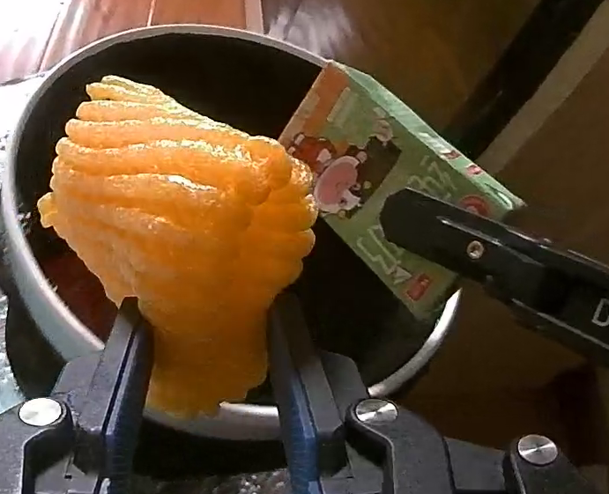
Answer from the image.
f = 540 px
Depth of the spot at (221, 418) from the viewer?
0.165 m
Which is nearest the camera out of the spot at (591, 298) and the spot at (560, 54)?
The spot at (591, 298)
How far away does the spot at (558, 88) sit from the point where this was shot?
0.270 m
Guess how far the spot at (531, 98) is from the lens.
0.291 m
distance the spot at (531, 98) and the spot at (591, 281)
0.221 m
